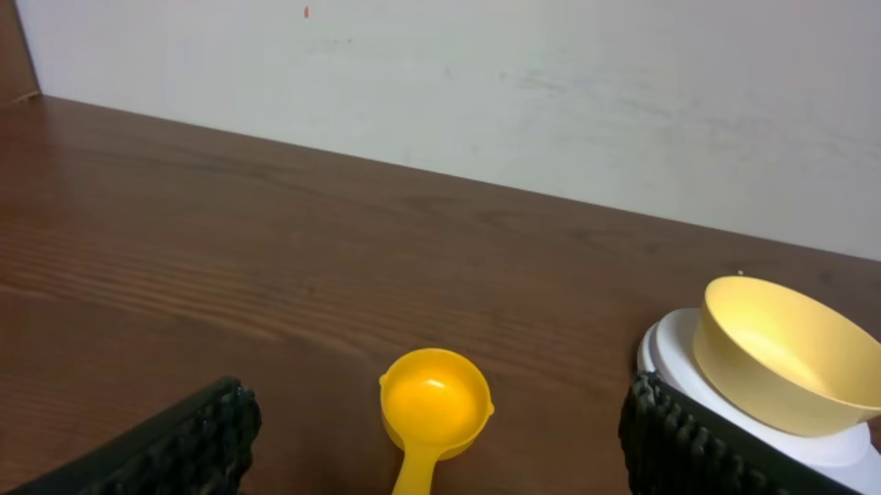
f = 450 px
Judging by eye, the white scale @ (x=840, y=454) is 267 mm from the camera.
Per the wrist feed, pointing the jaws at the white scale needs a move down.
Relative to the jaws, the side-to-side position of the white scale is 239 mm to the right.
In this image, the pale yellow bowl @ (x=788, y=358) sits on the gripper's right.
The lateral shift required before the jaws line up with the yellow scoop @ (x=435, y=389) is 5 mm to the left.
